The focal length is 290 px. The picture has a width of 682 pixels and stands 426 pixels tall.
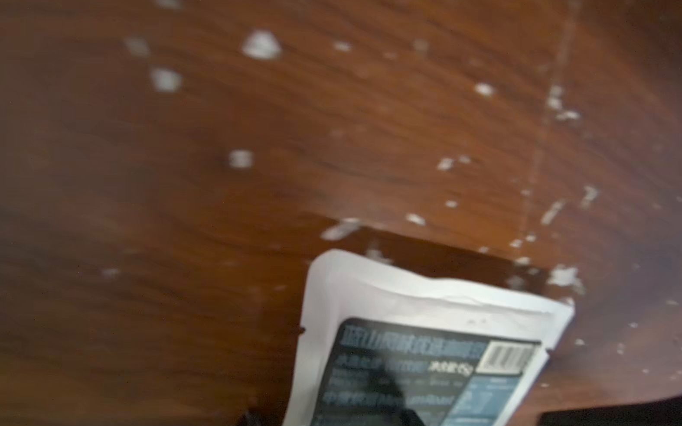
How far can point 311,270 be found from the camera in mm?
72

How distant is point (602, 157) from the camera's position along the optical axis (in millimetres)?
95

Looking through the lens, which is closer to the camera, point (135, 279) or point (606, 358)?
point (135, 279)

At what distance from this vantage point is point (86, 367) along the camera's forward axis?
0.199 feet

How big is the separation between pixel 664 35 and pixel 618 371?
15.0 centimetres

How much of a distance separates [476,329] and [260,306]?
0.07 m

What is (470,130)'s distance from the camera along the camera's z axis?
7.7 cm

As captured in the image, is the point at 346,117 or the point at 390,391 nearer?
the point at 346,117

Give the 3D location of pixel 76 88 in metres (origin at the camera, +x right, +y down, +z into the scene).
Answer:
(-0.044, -0.019, 0.049)

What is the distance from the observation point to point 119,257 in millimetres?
58

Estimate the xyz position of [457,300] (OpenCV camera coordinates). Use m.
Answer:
(0.036, 0.026, 0.090)

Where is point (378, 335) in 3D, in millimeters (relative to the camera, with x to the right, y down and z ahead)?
(11, 33, 82)

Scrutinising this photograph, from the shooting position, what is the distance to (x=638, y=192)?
0.347 feet

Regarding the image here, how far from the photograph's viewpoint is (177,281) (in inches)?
2.46

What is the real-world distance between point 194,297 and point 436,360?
76 mm

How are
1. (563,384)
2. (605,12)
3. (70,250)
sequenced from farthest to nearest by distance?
1. (563,384)
2. (605,12)
3. (70,250)

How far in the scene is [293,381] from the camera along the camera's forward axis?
0.08 metres

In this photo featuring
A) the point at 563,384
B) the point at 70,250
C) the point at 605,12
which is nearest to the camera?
the point at 70,250

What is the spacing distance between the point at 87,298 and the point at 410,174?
7.7cm

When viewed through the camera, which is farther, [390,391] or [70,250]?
[390,391]

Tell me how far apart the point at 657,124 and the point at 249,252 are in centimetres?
12.6

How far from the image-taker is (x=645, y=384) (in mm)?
171
